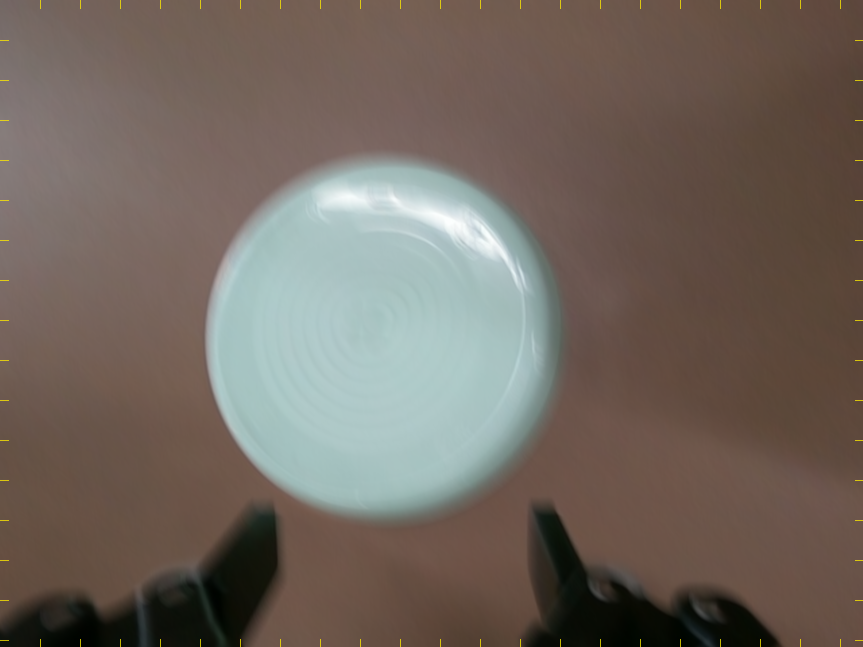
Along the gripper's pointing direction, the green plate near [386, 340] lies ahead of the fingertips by 8.3 centimetres.
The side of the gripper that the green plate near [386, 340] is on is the left.
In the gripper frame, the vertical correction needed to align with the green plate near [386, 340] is 5.0 centimetres up.
